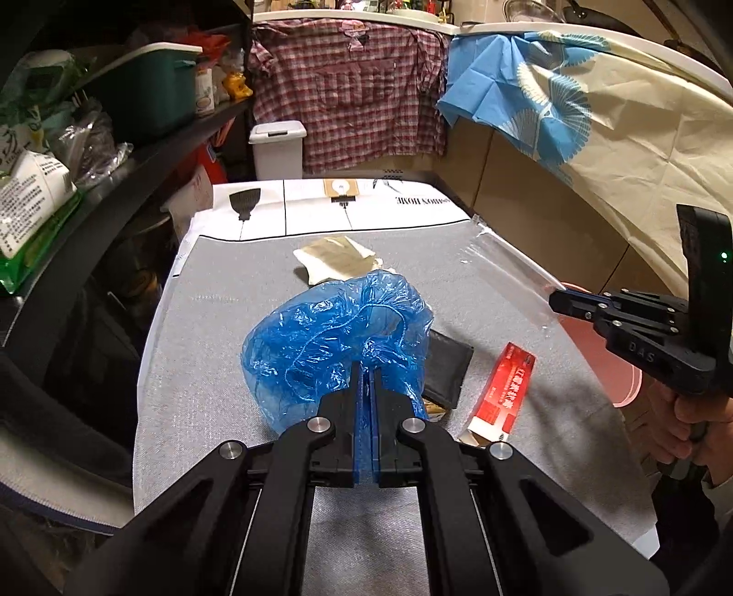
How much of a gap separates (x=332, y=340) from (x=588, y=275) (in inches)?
26.54

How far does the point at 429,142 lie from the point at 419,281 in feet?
3.373

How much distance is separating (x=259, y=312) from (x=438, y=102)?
927 millimetres

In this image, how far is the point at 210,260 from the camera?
316 millimetres

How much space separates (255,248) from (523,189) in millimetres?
749

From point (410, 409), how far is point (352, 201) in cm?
41.1

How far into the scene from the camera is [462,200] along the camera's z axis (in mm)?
1064

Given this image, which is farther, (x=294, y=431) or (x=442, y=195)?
(x=442, y=195)

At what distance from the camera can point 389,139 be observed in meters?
1.075

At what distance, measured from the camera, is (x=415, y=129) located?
3.390 feet

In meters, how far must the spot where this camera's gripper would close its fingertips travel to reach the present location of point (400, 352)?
0.021

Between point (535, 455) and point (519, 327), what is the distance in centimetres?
14.8

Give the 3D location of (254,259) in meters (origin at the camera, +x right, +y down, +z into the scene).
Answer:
(-0.143, -0.050, 0.338)

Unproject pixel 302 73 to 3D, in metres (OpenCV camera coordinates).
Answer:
(-0.243, -0.849, 0.791)

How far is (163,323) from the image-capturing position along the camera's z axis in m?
0.231

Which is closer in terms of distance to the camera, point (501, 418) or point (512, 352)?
point (501, 418)

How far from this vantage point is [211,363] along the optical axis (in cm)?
22.2

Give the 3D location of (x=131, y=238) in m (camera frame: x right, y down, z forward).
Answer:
(-0.415, -0.105, 0.358)

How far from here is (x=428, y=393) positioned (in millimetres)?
202

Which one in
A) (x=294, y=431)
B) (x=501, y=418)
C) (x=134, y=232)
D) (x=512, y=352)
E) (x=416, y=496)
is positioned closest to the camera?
(x=294, y=431)

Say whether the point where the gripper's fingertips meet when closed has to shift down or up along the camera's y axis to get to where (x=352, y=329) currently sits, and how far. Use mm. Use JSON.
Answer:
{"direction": "up", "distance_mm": 20}

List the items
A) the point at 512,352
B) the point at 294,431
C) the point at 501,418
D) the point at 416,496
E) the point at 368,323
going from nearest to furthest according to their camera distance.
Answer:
the point at 294,431 < the point at 368,323 < the point at 416,496 < the point at 501,418 < the point at 512,352

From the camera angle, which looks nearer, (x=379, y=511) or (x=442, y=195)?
(x=379, y=511)

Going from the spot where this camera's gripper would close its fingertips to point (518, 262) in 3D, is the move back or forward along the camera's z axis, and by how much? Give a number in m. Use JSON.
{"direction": "forward", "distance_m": 0.072}

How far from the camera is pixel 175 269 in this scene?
0.303m

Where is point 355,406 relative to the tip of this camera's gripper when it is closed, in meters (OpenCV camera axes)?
(-0.004, 0.001, -0.041)

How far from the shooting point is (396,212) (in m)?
0.446
